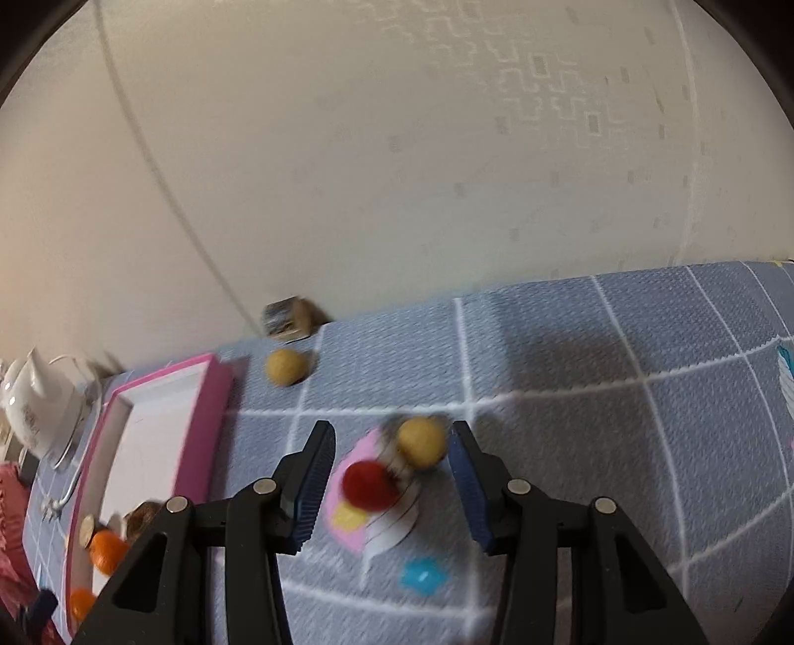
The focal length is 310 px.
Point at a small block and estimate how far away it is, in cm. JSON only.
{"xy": [288, 318], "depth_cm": 21.5}
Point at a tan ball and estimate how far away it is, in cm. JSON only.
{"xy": [422, 442], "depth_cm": 12.9}
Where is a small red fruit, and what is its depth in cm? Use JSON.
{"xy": [370, 484], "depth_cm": 12.0}
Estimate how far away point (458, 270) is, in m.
0.206
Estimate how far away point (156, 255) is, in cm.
20.3
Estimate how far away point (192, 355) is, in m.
0.298
